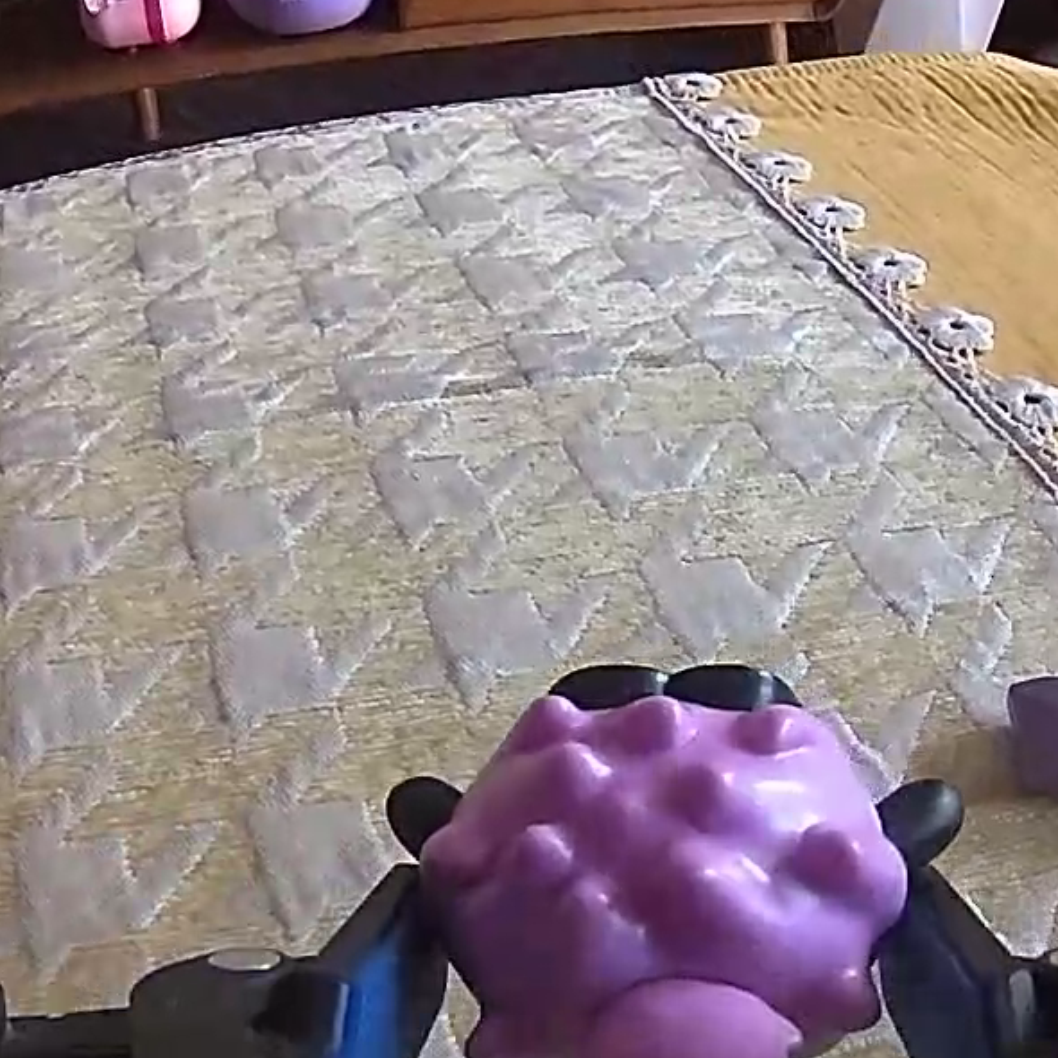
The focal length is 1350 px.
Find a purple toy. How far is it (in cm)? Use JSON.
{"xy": [662, 886], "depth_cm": 12.1}
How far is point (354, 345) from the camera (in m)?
0.331
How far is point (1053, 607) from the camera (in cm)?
26.8
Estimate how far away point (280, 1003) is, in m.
0.100
